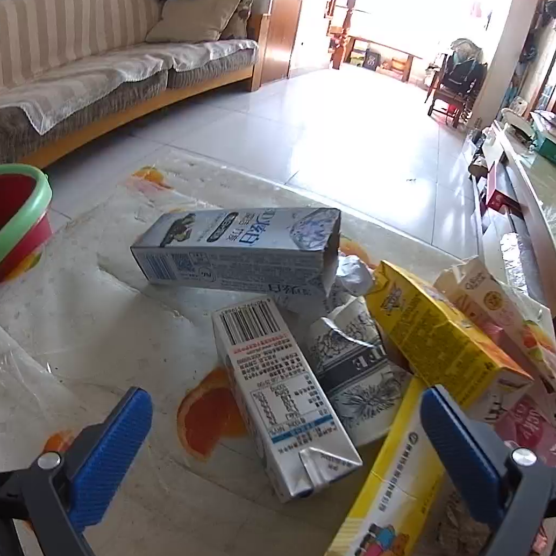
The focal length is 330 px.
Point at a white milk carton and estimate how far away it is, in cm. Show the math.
Pixel: (284, 394)
Endpoints: (244, 411), (316, 378)
Size in pixels = √((316 - 244)² + (411 - 378)²) = 79 px
Real size ≈ 3.9 cm
Distance from the camera = focal length · real size / size in pixels = 330 · 3.9 / 79 = 16.3 cm
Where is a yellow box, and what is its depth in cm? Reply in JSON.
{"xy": [392, 501], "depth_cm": 12.5}
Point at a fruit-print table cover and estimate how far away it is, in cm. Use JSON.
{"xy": [193, 550], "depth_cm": 13.4}
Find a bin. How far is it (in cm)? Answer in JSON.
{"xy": [15, 238], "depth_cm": 21.3}
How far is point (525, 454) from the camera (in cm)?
6.1
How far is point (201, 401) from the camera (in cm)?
19.5
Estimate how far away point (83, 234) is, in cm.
26.9
